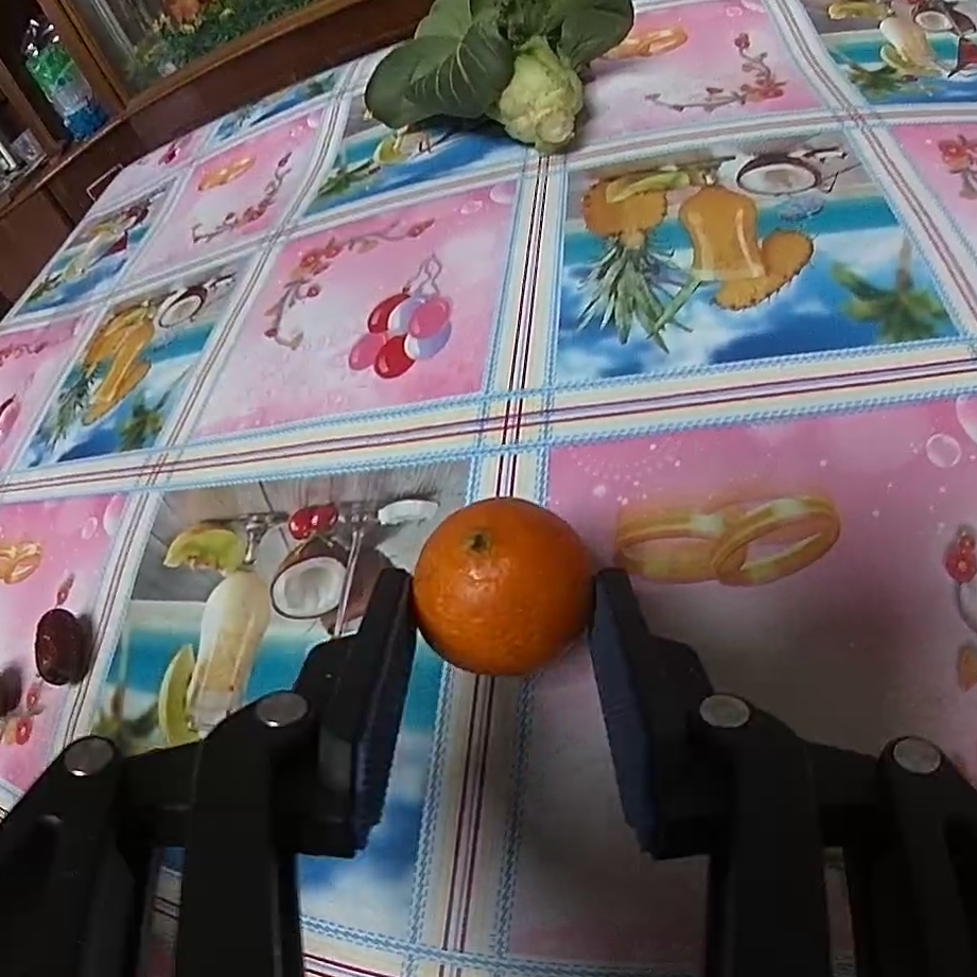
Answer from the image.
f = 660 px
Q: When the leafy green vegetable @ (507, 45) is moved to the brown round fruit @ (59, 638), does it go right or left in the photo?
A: left
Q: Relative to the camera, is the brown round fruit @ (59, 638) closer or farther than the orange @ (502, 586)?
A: farther
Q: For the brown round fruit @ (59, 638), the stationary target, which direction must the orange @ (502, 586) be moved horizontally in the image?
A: left
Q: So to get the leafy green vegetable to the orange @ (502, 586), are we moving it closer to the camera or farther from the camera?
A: closer
